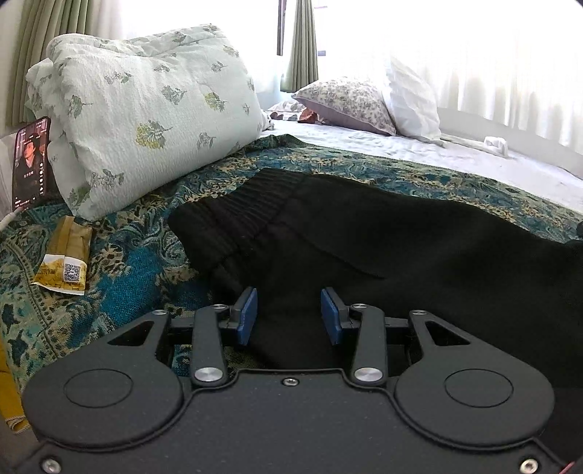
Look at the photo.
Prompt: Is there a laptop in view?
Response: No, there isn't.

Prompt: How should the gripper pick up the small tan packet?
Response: Close gently on its sides and lift it slowly, so the packet isn't crushed or torn.

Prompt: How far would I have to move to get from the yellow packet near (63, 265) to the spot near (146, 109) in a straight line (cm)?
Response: 23.0

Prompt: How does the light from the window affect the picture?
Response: The window area is very bright and washed out, while the dark cloth in front shows less detail.

